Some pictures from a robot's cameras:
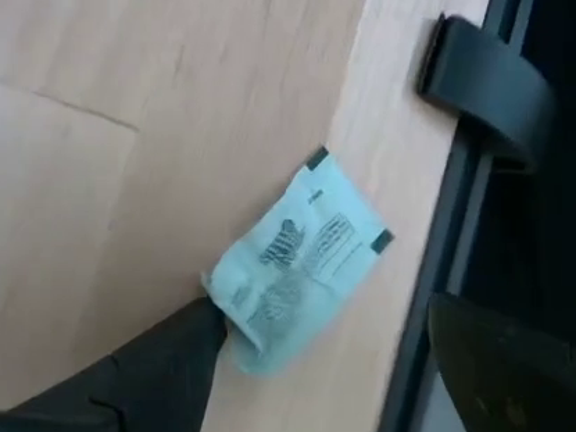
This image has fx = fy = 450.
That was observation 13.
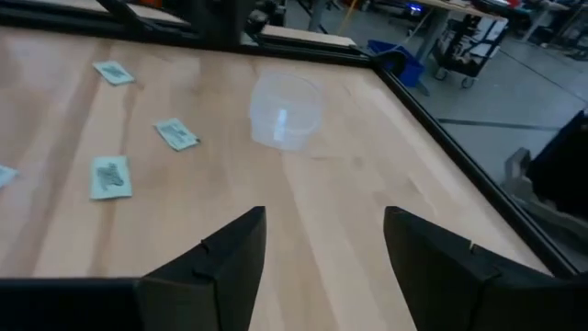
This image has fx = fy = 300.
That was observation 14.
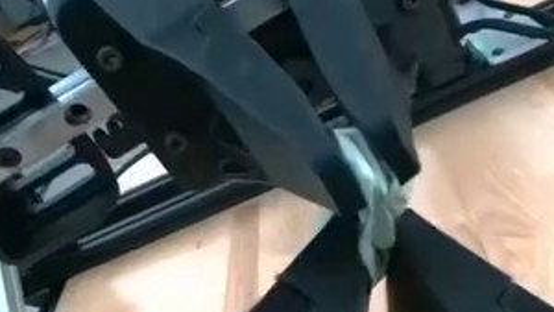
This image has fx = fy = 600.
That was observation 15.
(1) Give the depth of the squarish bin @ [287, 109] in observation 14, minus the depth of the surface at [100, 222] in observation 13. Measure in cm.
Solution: 35.7 cm
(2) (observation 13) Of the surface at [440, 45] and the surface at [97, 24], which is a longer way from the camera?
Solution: The surface at [440, 45]
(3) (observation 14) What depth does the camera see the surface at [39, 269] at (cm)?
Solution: Approximately 23.3 cm
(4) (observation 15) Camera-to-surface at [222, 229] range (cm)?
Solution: Approximately 47.2 cm
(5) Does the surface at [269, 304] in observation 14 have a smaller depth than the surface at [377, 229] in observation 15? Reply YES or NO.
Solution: NO
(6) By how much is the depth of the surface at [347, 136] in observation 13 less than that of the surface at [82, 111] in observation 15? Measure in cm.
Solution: 5.2 cm
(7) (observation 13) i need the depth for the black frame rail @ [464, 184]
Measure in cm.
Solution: Approximately 11.6 cm
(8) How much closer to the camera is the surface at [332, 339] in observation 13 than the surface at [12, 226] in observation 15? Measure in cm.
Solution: 5.9 cm
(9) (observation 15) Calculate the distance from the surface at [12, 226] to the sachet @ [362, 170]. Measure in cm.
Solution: Approximately 11.6 cm
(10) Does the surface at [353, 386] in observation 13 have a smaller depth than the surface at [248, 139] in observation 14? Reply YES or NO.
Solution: YES
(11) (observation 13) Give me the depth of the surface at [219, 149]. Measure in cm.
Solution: Approximately 9.0 cm
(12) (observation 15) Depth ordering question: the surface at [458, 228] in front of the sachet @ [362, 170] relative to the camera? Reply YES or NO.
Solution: NO
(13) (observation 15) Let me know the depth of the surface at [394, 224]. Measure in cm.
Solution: Approximately 9.4 cm
